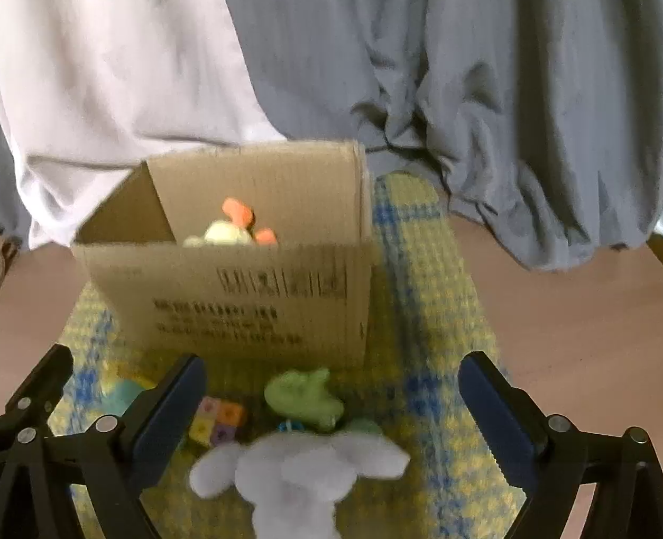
The estimated distance from the tabletop at pixel (591,334) to the white plush toy at pixel (295,487) is 35.2 centimetres.
In this image, the depth of the white plush toy at pixel (295,487) is roughly 16.5 centimetres.
The tabletop at pixel (591,334) is more remote from the camera than the open cardboard box at pixel (242,302) by 6.8 centimetres.
